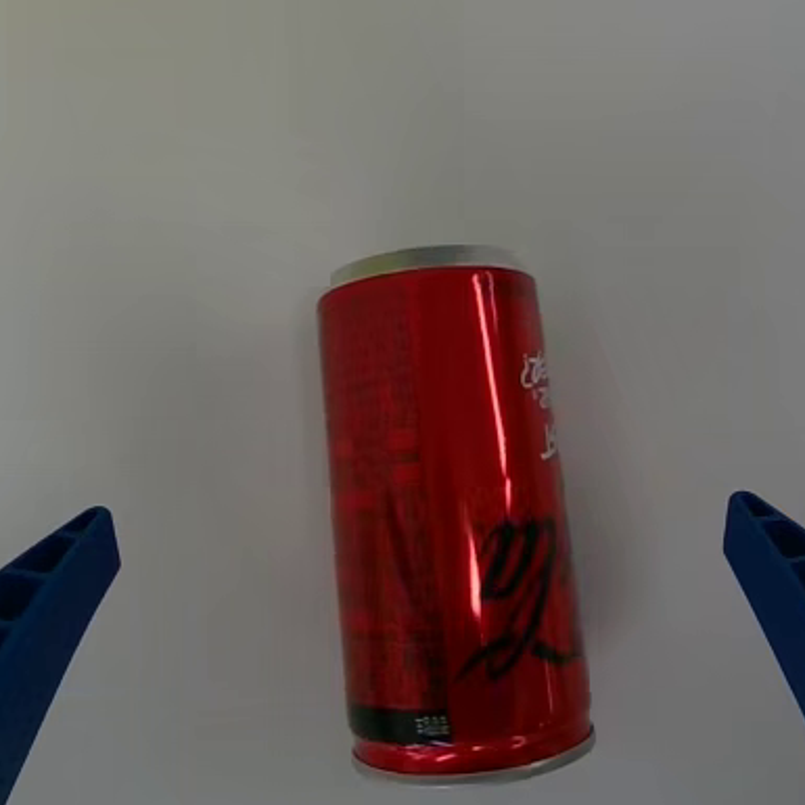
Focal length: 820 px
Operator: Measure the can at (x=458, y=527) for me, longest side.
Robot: 10.4 cm
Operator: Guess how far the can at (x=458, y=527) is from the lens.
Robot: 16.4 cm
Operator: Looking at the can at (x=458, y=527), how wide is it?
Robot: 5.0 cm
